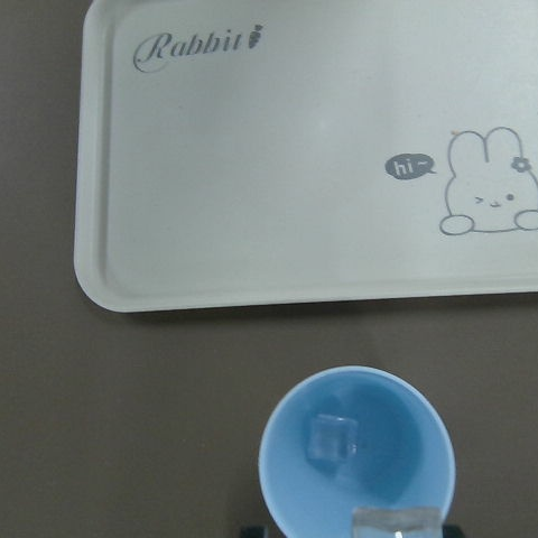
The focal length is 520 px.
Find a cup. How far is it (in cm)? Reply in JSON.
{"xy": [399, 454], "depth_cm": 26.5}
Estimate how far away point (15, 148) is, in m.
0.344
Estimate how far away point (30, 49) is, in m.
0.357
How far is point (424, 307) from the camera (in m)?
0.293
